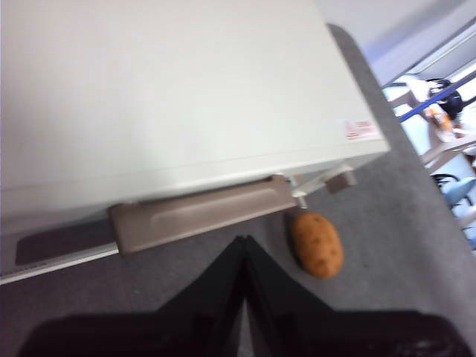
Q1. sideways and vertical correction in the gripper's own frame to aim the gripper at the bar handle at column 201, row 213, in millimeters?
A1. left: 27, down: 22

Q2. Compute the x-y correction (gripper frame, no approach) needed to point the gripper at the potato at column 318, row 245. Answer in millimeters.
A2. right: 99, down: 169

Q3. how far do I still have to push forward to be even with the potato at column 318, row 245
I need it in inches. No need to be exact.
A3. 11

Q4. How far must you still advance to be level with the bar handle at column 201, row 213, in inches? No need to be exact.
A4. 3

